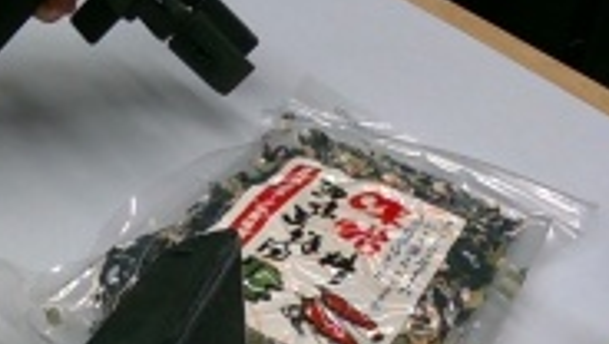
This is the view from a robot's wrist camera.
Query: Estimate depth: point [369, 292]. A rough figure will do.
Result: 310 millimeters
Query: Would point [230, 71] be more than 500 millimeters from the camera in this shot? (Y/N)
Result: N
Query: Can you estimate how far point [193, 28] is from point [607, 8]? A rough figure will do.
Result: 1487 millimeters
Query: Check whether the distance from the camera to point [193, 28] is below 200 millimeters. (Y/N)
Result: N
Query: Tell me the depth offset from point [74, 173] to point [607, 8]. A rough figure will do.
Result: 1228 millimeters
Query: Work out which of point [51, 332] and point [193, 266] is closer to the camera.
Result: point [193, 266]
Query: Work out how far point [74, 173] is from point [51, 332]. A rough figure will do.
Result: 114 millimeters
